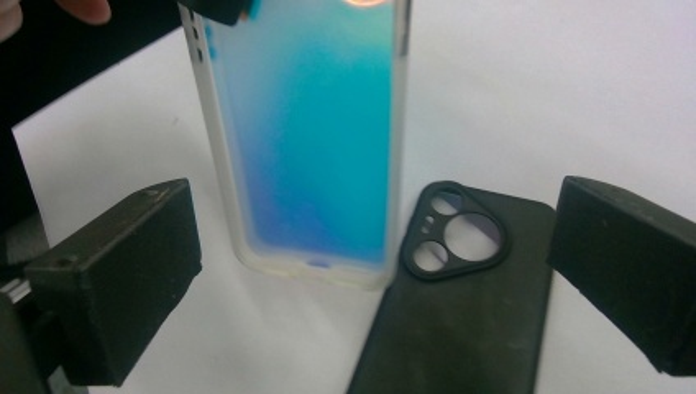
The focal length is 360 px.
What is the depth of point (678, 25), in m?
0.256
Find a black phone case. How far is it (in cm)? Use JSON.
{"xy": [453, 342], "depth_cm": 16.6}
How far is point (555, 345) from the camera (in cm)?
16.5
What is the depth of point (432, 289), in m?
0.182
